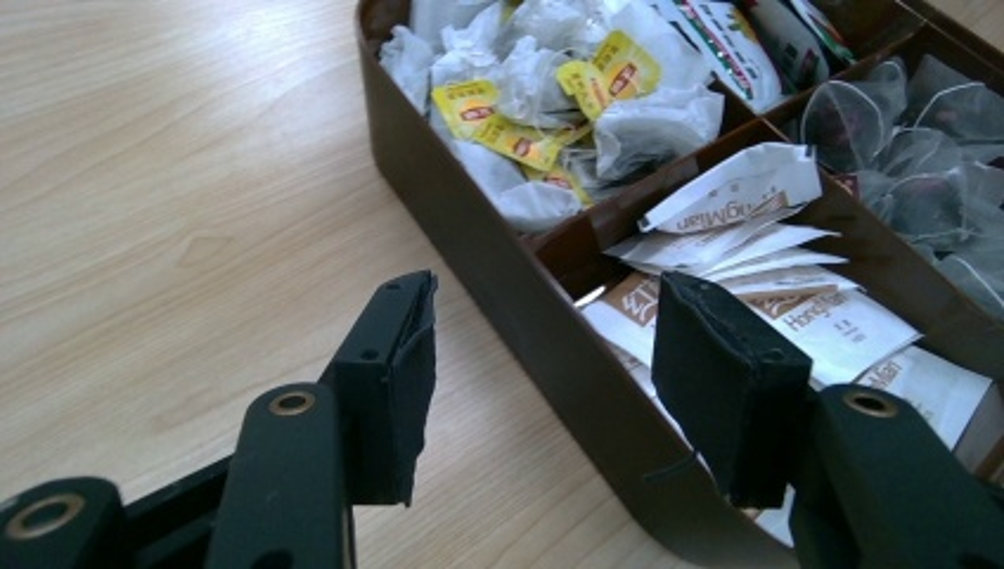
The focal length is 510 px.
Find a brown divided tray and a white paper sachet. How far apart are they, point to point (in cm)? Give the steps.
Brown divided tray: at (522, 271), depth ≈ 15.3 cm
White paper sachet: at (766, 181), depth ≈ 17.9 cm
Gap in the image plane ≈ 9.3 cm
Depth gap = 17.9 − 15.3 = 2.6 cm
Straight-line distance = √(gap in the image plane² + depth gap²) = √(9.3² + 2.6²) = 9.7 cm
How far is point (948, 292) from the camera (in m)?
0.175
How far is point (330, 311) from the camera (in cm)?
19.6
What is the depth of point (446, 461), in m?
0.176
